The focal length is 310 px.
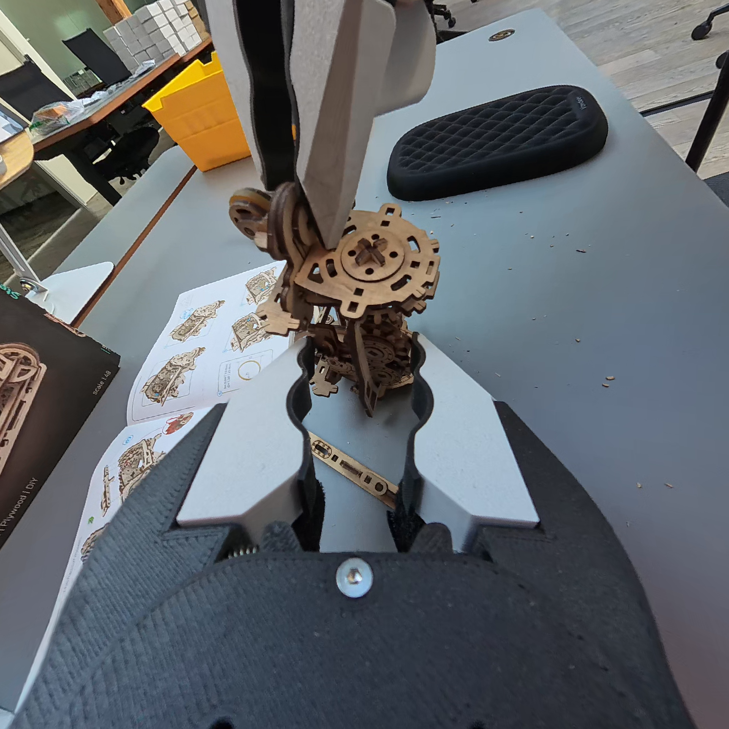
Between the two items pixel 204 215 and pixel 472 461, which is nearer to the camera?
pixel 472 461

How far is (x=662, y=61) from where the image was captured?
159.0 centimetres

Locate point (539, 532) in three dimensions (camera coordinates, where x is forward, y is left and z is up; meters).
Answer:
(0.060, -0.035, -0.033)

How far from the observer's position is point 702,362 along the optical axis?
145 mm

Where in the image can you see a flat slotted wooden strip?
(355,469)

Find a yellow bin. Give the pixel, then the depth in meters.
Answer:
(197,114), 0.444 meters

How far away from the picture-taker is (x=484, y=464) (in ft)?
0.24

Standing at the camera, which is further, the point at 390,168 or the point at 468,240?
the point at 390,168

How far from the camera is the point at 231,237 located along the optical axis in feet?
1.19

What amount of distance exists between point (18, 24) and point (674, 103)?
20.222 feet

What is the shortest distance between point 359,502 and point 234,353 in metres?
0.15

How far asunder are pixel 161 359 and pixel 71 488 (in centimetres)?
10.9

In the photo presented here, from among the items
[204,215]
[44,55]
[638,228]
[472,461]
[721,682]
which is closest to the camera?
[472,461]

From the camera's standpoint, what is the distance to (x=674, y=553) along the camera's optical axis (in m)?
0.11

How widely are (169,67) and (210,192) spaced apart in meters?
2.85

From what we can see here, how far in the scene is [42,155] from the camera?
1.77 meters

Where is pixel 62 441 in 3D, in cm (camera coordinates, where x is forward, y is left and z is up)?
(24.2, 23.9, -6.1)

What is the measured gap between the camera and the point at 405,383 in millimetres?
176

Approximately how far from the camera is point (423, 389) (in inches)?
3.94

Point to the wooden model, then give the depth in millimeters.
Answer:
(355, 300), 110 millimeters
